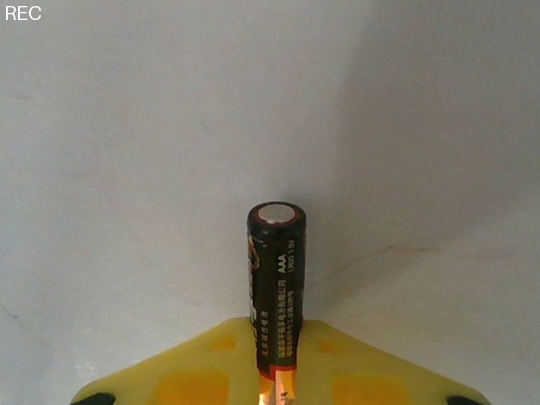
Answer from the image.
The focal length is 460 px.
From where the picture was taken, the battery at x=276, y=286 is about 0.081 meters away.
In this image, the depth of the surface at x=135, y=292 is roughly 0.112 meters.
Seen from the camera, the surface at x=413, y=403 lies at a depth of 0.064 meters.
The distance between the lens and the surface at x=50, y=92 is 0.094 meters.
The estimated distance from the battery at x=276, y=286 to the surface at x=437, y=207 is 0.031 meters.
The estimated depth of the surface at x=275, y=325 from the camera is 0.085 meters.
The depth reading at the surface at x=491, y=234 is 0.076 meters.
